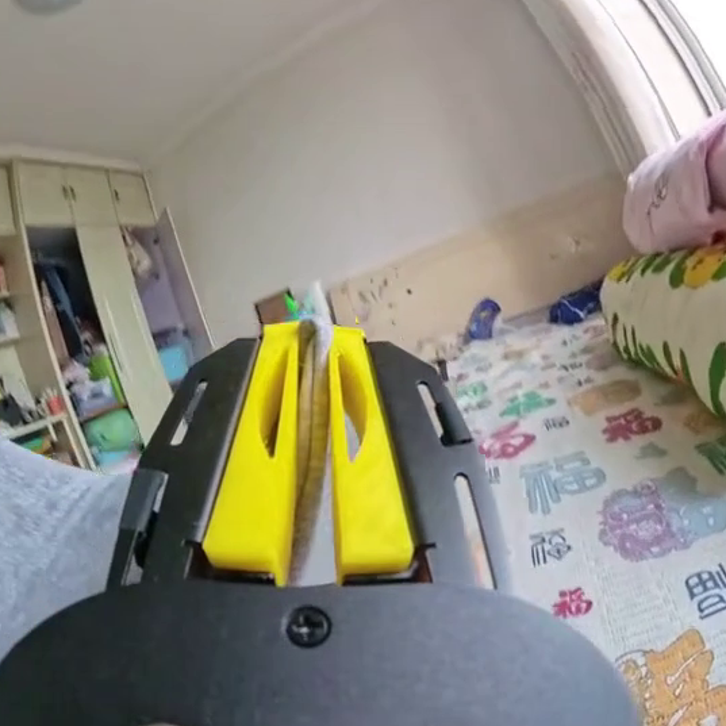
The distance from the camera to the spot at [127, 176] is 10.1 ft.
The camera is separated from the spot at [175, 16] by 5.7 ft.
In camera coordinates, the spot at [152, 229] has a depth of 10.7 ft.
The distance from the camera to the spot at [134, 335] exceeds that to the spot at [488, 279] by 1.6 ft.
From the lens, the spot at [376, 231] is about 8.9 ft away.
